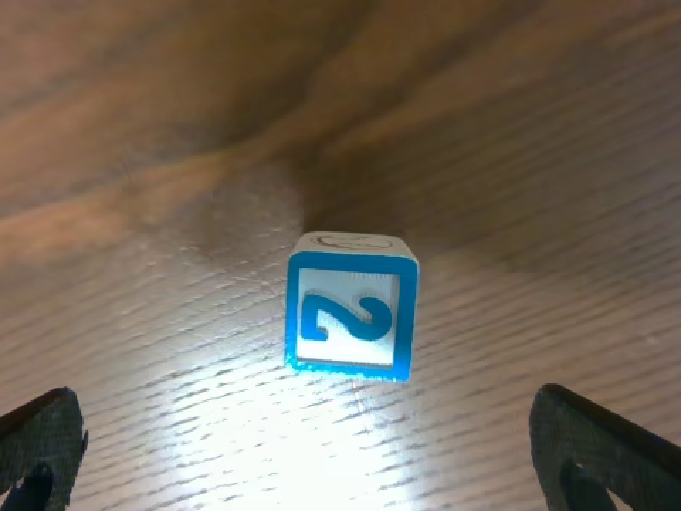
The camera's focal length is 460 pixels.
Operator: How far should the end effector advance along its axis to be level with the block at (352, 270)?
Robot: Estimated 20 mm.
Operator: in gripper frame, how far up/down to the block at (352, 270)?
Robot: Move the gripper 25 mm up.
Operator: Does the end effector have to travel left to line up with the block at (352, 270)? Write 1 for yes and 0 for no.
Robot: 0
